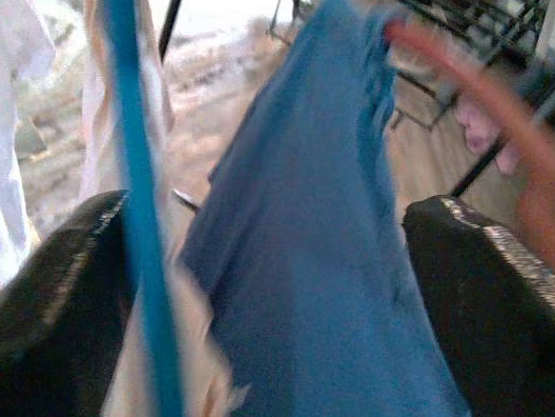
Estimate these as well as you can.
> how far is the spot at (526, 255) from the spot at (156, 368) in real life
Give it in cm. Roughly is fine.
7 centimetres
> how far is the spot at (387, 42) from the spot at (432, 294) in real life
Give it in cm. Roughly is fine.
16 centimetres
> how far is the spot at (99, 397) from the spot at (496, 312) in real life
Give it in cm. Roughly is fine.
7 centimetres
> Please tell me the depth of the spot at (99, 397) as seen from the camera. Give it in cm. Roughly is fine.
7 centimetres
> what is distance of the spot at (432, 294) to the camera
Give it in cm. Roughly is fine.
9 centimetres
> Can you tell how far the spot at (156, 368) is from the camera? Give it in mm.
77 millimetres
